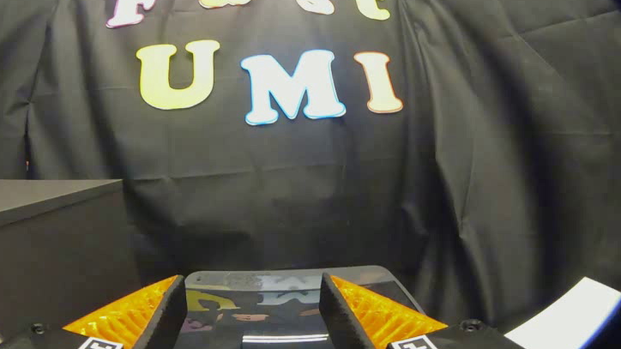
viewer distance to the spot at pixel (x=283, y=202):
0.944 m
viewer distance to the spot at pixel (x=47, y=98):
0.660 m
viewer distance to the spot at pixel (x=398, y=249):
1.090 m
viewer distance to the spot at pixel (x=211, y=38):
0.941 m
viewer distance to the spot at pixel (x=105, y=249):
0.303 m
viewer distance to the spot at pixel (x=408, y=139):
1.095 m
